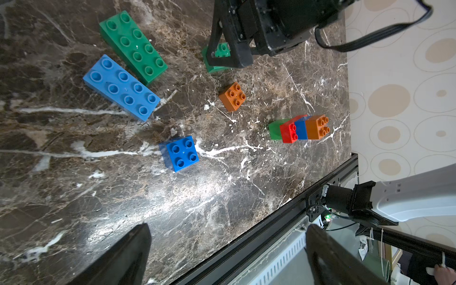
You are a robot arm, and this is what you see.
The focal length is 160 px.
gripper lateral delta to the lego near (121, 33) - 10.9 centimeters left
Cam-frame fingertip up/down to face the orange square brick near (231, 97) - Up
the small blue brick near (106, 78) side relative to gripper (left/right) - Left
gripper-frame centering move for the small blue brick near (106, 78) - 11.9 centimeters left, then 6.9 centimeters up
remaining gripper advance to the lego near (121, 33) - 13.4 centimeters
